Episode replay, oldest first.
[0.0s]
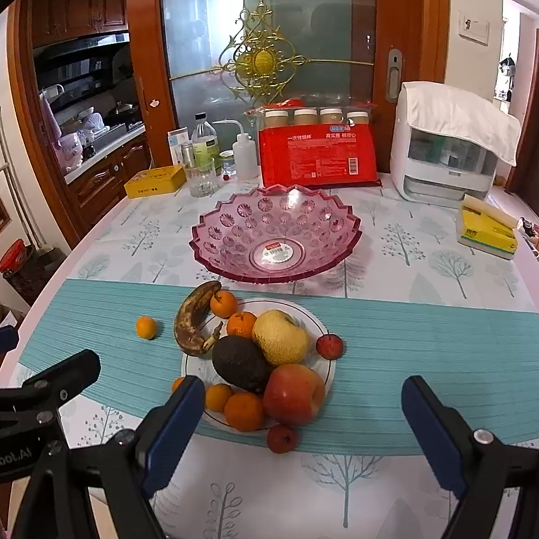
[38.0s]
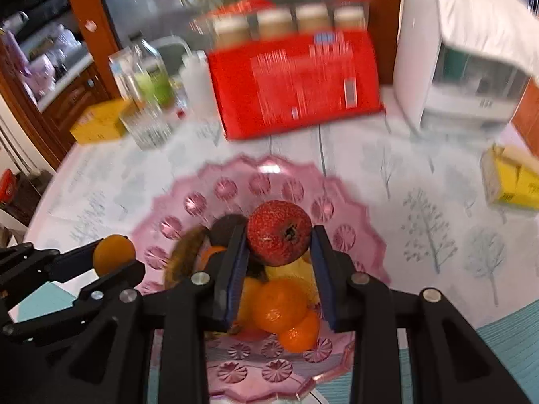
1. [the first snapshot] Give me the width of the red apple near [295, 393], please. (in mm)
60
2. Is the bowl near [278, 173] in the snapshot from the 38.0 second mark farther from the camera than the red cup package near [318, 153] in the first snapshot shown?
No
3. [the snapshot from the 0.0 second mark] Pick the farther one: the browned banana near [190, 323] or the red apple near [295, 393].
browned banana
